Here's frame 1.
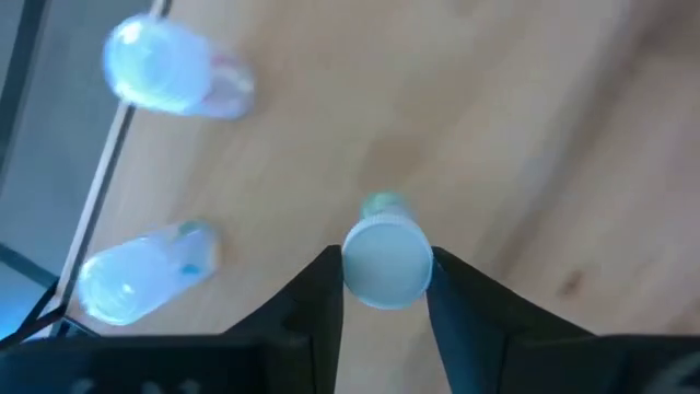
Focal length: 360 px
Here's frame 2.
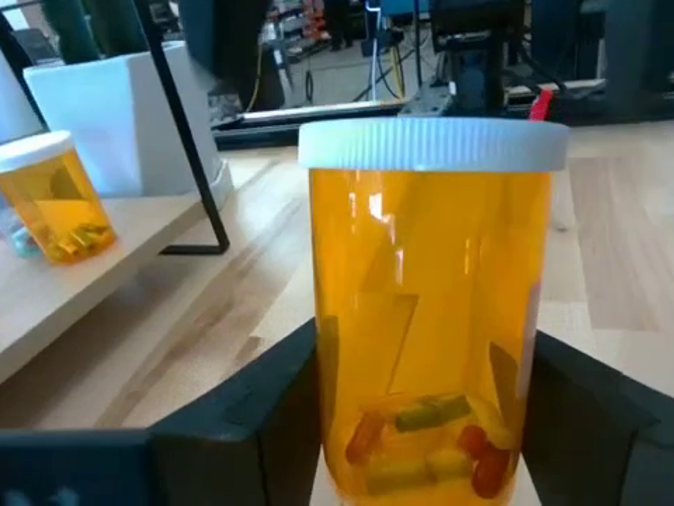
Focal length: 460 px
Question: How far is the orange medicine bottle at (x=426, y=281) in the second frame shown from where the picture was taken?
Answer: 0.072 m

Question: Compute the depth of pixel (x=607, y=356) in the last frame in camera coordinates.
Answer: 0.190 m

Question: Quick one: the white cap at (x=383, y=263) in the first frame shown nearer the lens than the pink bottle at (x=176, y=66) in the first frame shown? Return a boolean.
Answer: True

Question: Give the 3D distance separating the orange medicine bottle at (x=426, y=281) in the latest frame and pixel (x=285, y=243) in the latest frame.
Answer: 0.277 m

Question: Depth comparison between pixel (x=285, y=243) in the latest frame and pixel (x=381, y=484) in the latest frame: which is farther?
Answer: Pixel (x=285, y=243) in the latest frame

